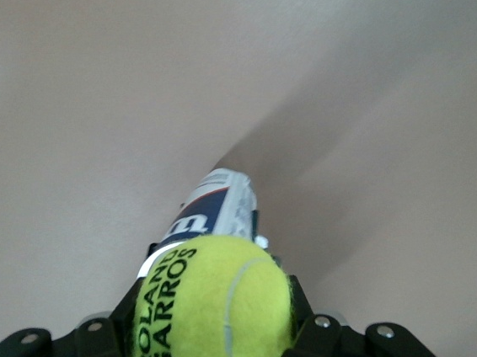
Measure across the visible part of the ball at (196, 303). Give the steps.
True size ~ 5.9 cm
Endpoints: (136, 303), (290, 303)
Size in the image = 290 - 136 = 154 px
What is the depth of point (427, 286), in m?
0.43
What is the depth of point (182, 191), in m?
0.42
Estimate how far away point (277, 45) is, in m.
0.36
